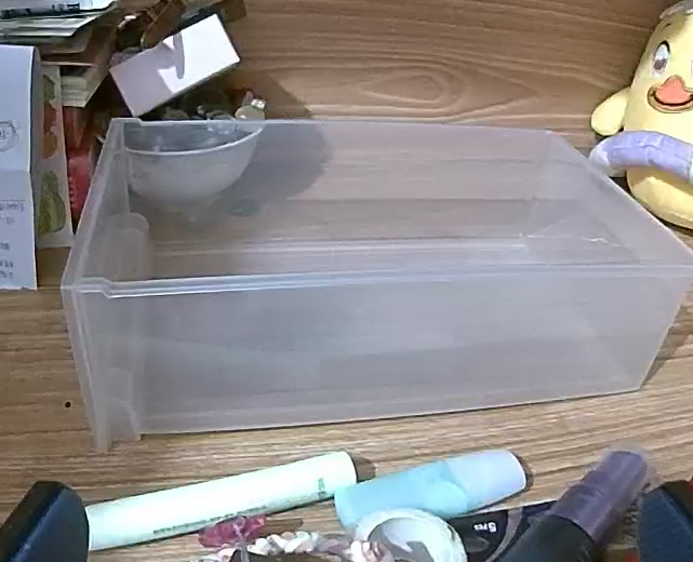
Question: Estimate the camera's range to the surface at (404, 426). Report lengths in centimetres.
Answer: Around 27.4 centimetres

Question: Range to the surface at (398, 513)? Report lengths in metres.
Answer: Around 0.206 metres

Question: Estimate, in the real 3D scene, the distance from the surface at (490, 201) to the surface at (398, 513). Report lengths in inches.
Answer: Around 9.8 inches

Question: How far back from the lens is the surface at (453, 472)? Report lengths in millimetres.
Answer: Around 236 millimetres

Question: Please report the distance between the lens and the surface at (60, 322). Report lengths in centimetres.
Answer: Around 31.2 centimetres

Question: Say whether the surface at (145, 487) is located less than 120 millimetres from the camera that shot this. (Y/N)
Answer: N

